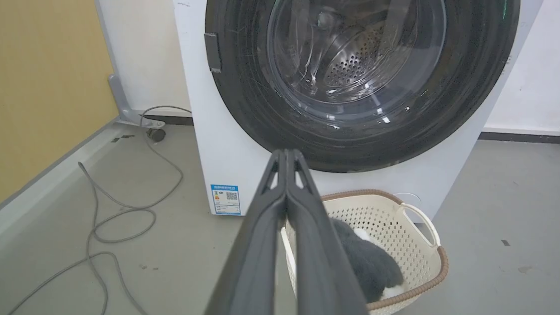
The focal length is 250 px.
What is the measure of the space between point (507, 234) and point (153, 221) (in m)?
1.006

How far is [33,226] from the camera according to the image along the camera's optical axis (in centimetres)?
69.4

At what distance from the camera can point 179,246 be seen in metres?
0.650

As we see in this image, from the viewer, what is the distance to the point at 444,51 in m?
0.389

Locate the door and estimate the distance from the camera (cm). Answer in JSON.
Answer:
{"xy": [359, 63], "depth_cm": 46.7}

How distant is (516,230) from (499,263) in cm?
15.7

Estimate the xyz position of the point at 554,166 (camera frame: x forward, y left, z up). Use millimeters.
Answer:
(901, -1117, -42)

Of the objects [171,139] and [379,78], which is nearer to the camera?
[379,78]

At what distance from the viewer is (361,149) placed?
49.0 centimetres

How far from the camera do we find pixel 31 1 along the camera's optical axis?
24.92 inches

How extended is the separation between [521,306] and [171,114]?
4.241 ft

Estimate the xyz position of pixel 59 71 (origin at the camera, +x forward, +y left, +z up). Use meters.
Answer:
(0.756, 0.689, 0.266)

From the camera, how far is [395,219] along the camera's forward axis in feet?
1.881

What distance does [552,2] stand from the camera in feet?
2.363

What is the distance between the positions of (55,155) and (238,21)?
2.605 ft

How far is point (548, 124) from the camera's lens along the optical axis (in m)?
0.998

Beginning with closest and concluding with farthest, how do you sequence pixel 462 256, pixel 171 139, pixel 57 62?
pixel 462 256 < pixel 57 62 < pixel 171 139

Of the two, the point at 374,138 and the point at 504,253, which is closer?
the point at 374,138
